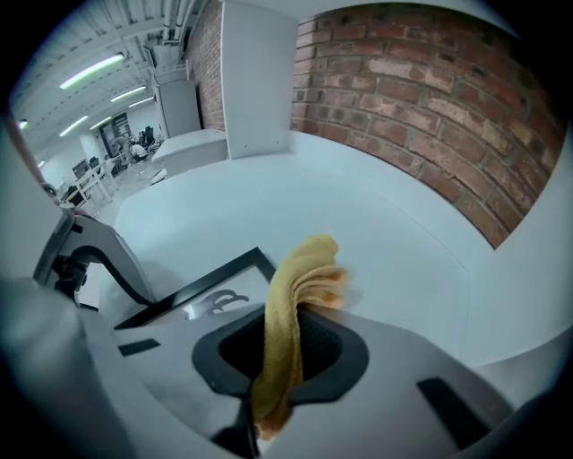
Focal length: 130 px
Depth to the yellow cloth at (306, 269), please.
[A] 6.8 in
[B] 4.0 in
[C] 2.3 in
B
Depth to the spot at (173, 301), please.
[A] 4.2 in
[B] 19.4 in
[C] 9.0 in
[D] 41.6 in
A
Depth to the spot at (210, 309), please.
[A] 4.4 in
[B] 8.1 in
A
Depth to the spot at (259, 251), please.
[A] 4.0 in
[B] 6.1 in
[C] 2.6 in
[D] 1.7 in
B
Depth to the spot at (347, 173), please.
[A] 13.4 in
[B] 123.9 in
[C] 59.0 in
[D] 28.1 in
A
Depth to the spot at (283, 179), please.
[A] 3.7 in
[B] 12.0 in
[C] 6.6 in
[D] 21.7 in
B
